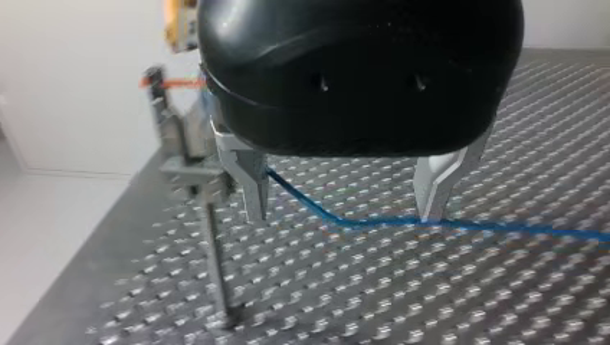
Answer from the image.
From the camera's point of view, is the clip located at (189, 168) more than 100 mm away?
yes
From the camera's viewpoint, is the spot at pixel (275, 293) closer in than the spot at pixel (98, 239)?
yes
Check whether the distance from the camera to the spot at pixel (397, 296) is below 410 mm.
yes
The spot at pixel (88, 200) or the spot at pixel (153, 237): which one is nearer the camera? Use a full sentence.
Of the spot at pixel (153, 237) and the spot at pixel (88, 200), the one nearer the lens is the spot at pixel (153, 237).
Does the camera see the spot at pixel (38, 226) from a shorter distance than the spot at pixel (440, 263)?
no
Compute the norm of the vector from the clip located at (189, 168) to the spot at pixel (153, 237). Use a full sentence.
The 3D distance between the clip located at (189, 168) and the spot at pixel (153, 237) comes to 167 mm.
